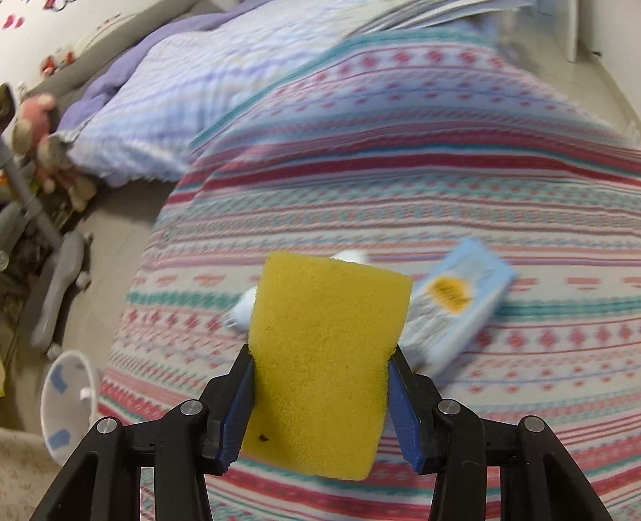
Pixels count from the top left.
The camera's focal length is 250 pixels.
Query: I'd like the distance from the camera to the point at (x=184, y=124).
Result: Roughly 37.9 centimetres.
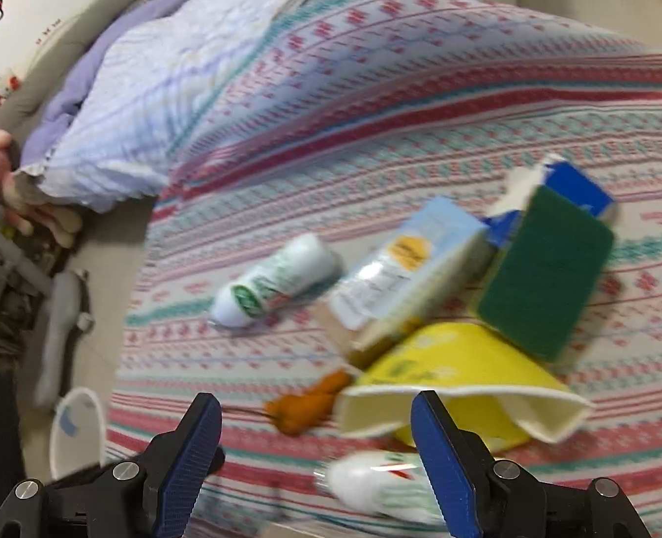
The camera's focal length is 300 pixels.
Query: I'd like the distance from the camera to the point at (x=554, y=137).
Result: Roughly 22.1 centimetres.
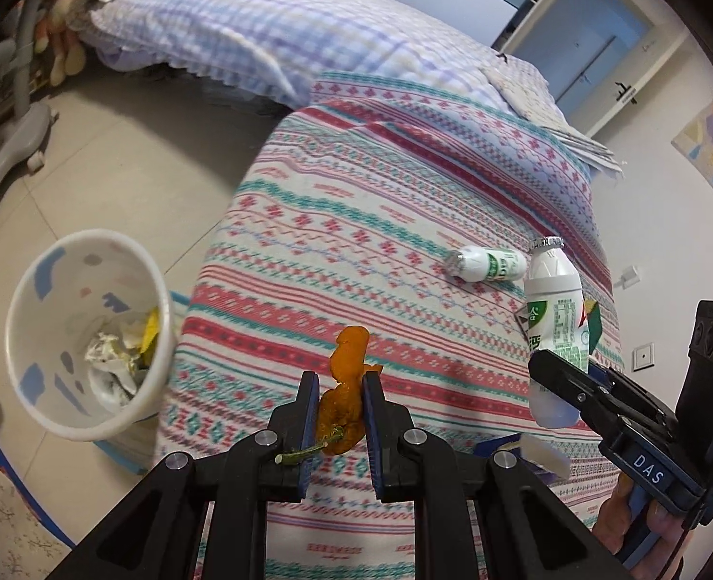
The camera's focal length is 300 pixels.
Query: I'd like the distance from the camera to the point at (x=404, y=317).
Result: Roughly 22.8 centimetres.
